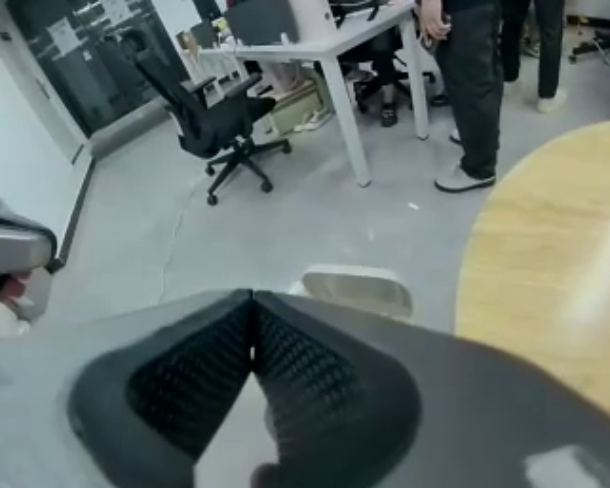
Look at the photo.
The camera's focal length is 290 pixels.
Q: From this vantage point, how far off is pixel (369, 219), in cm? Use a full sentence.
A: The depth of pixel (369, 219) is 134.4 centimeters.
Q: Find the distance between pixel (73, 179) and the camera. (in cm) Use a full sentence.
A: Pixel (73, 179) lies at roughly 247.1 centimeters from the camera.
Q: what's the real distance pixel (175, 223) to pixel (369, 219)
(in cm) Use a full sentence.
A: The 3D distance between pixel (175, 223) and pixel (369, 219) comes to 121.0 centimeters.
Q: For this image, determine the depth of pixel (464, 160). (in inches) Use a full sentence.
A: Seen from the camera, pixel (464, 160) lies at a depth of 46.7 inches.
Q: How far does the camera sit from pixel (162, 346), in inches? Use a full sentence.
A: From where the picture was taken, pixel (162, 346) is about 2.8 inches away.
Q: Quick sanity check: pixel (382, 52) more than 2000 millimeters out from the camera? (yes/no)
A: no
